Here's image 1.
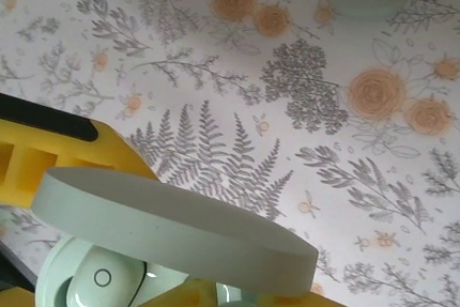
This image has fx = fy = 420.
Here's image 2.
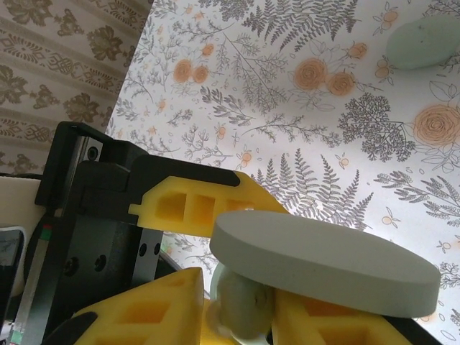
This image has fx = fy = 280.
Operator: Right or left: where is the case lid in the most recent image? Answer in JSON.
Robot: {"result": "right"}
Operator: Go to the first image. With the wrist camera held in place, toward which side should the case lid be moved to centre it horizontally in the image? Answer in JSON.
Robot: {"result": "right"}
